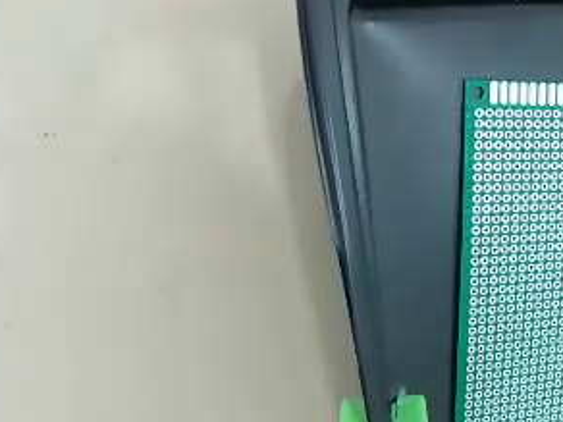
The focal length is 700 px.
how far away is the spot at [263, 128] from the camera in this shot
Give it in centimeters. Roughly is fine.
~15 cm
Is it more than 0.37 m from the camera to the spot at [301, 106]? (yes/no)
no
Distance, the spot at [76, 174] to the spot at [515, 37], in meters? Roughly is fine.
~0.10 m
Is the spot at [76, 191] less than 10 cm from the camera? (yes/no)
no
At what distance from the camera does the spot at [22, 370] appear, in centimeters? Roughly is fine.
~15 cm
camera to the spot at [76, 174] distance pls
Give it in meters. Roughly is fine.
~0.15 m
